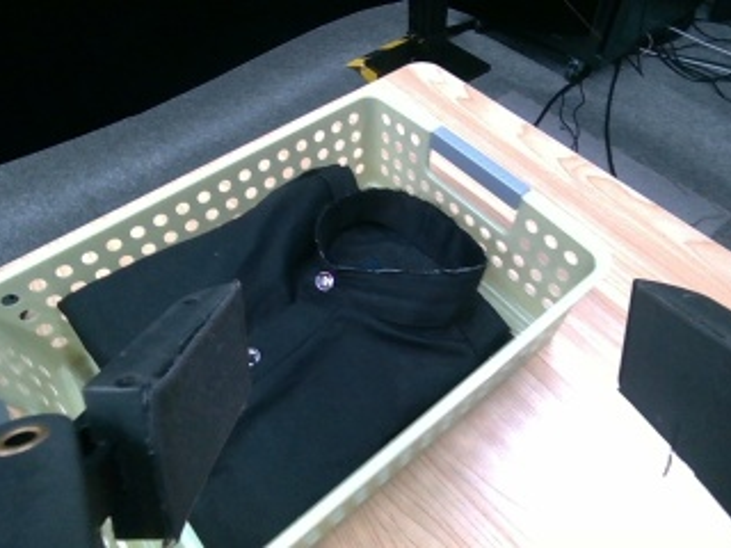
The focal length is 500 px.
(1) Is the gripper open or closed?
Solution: The gripper is open.
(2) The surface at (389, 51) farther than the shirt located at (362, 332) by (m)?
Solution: about 1.374 m
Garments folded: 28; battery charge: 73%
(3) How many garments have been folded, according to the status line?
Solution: 28 garments
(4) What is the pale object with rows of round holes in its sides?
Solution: It is a plastic basket.
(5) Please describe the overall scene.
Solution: A light-coloured plastic basket containing a folded black shirt stands on a wooden-topped table. Two dark gripper fingers extend into the view from the left and right. Behind the table, cables lie on a grey floor in a dim area.
